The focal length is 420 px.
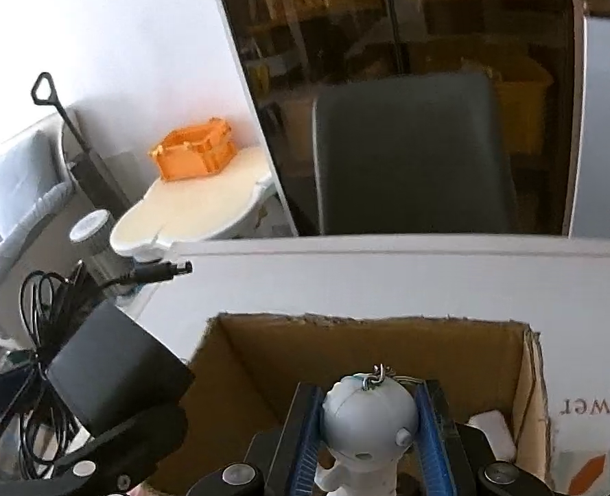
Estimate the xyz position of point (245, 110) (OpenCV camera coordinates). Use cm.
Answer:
(-23.8, -52.6, 155.3)

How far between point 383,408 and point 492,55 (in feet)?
3.615

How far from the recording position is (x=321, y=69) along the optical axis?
3.590 feet

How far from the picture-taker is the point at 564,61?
819 mm

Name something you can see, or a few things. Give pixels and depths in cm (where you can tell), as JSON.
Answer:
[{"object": "astronaut figurine", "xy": [366, 433], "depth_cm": 9.6}, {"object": "half-filled cardboard box", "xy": [530, 419]}]

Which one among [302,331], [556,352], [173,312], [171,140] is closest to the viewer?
[302,331]

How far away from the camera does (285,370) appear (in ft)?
1.113

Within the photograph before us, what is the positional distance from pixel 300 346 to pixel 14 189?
7.422 feet

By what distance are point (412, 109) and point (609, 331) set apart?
0.564 metres

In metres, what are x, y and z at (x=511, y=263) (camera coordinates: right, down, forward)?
(0.253, 0.016, 0.478)

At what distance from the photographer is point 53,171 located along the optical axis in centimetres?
187.4

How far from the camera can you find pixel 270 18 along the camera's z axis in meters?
1.021

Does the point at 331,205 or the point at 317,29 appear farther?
the point at 317,29

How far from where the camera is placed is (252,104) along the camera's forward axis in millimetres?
1141

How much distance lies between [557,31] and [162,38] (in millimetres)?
1359

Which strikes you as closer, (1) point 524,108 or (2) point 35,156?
(1) point 524,108

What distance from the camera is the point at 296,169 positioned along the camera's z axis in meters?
1.308

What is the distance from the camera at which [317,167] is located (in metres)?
0.874
